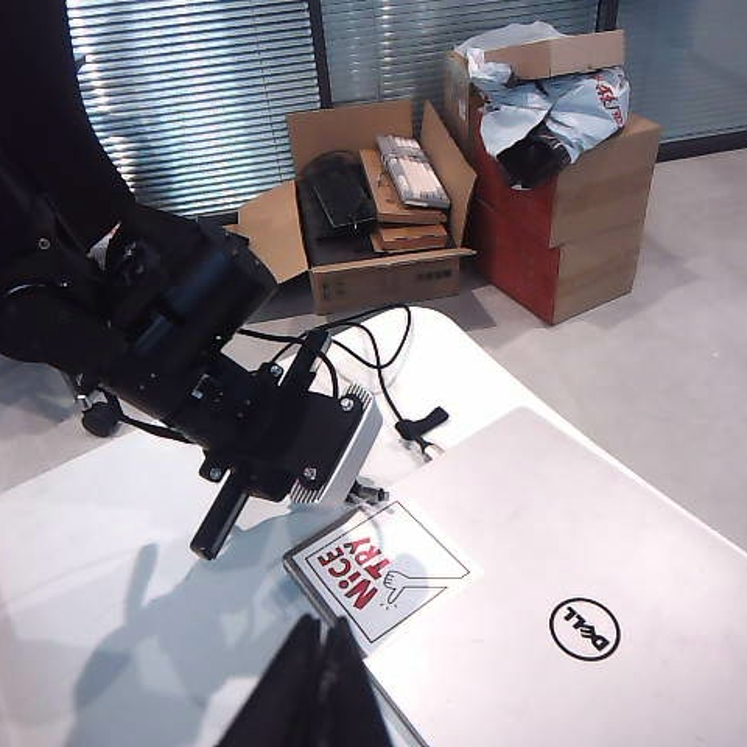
**Question:** Tell me if the laptop near (494, 646) is further right than the fingers.
**Answer:** yes

**Question:** how far forward must the claw go to be level with the laptop near (494, 646)
Give it in meters.
**Answer:** 0.207

